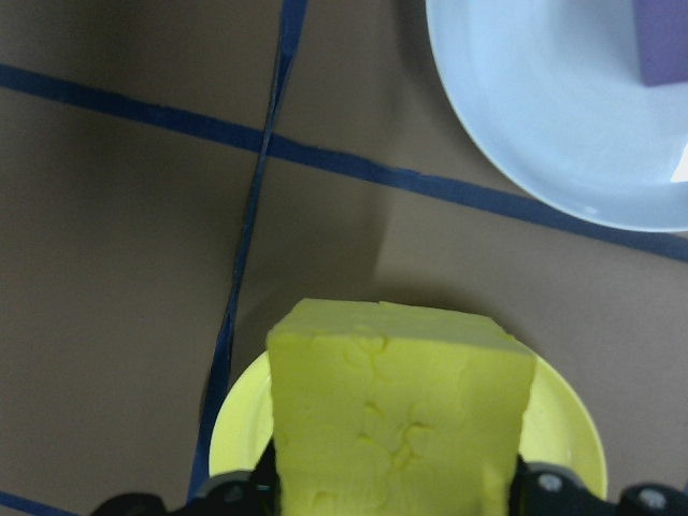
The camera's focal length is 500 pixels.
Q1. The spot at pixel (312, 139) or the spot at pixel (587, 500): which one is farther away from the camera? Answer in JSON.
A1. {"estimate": "spot at pixel (312, 139)"}

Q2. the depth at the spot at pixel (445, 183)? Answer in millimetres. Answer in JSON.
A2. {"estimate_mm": 222}

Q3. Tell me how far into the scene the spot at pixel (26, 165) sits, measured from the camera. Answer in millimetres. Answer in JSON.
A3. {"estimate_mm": 240}

